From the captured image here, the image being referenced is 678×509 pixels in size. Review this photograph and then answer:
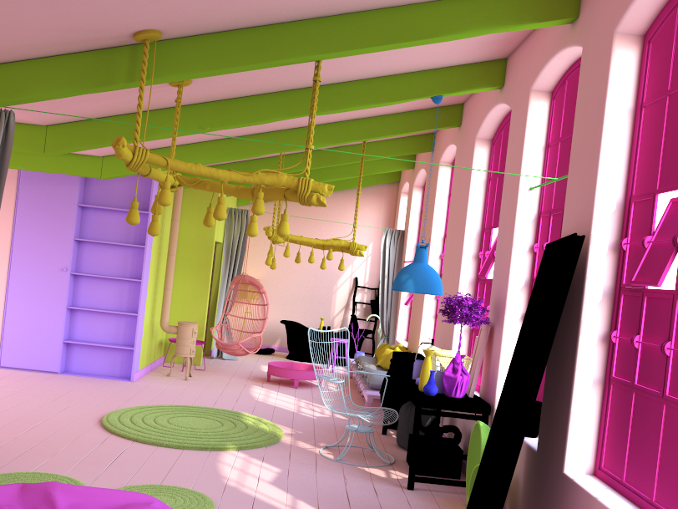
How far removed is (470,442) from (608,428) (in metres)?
1.77

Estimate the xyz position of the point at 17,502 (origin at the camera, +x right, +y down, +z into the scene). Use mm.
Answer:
(-1732, 1334, 3907)

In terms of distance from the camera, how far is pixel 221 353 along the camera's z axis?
13.5m

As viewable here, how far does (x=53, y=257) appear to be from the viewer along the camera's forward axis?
10.0 m

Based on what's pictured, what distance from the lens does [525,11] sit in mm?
5464

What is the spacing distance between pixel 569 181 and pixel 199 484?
3.66 meters

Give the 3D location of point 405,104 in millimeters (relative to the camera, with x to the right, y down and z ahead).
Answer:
(798, -1809, 9005)

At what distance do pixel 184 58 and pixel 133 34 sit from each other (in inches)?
15.2

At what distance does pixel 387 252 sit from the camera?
13790 millimetres

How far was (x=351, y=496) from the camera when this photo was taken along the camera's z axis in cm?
601

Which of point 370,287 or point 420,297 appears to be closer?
point 420,297

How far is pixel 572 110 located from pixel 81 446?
512cm

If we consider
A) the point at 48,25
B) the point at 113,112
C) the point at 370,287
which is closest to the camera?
the point at 48,25

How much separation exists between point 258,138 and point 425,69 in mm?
2730

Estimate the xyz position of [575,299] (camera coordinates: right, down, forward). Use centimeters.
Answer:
(155, 30, 487)

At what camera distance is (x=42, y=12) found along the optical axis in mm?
4513

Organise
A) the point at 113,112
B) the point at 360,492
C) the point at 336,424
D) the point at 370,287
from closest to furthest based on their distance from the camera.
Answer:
the point at 360,492
the point at 113,112
the point at 336,424
the point at 370,287

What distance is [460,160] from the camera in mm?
9314

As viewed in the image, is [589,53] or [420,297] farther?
[420,297]

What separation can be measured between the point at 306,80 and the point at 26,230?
5.06 m

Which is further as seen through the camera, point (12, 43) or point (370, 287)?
point (370, 287)

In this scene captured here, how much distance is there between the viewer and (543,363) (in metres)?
4.44

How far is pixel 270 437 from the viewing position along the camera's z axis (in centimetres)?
754
